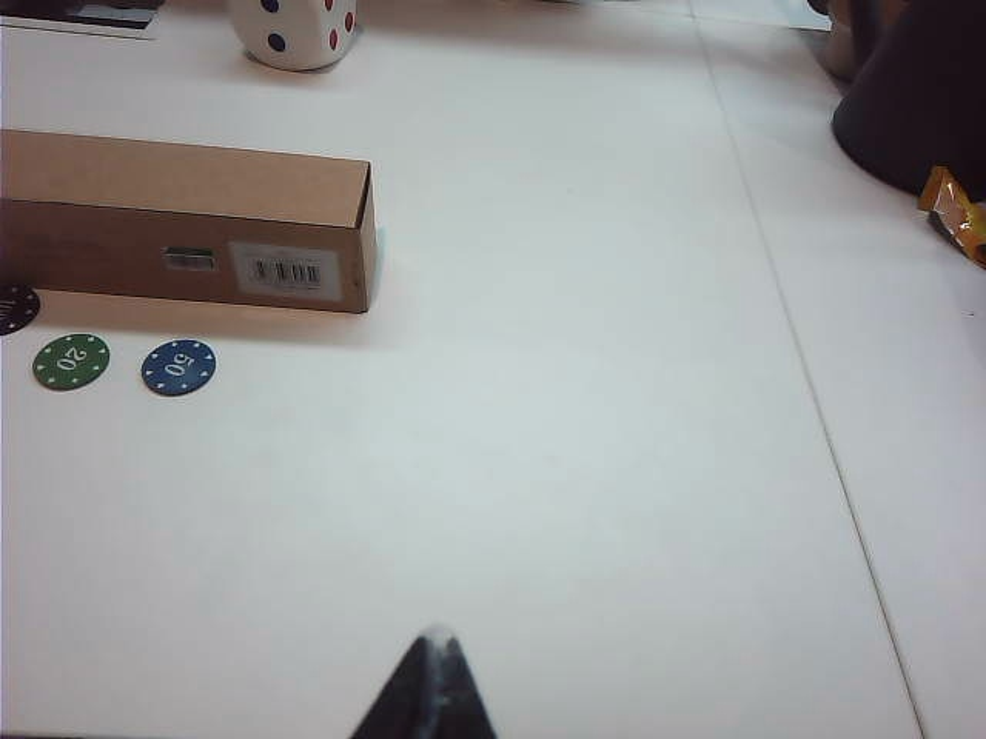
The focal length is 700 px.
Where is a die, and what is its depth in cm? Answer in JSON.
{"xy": [293, 34], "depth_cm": 56.8}
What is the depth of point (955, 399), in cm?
43.6
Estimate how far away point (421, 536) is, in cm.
34.6
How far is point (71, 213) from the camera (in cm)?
37.9
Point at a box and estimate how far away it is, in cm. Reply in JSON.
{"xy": [117, 216], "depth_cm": 38.0}
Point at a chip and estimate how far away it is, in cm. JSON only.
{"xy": [179, 365], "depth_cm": 39.4}
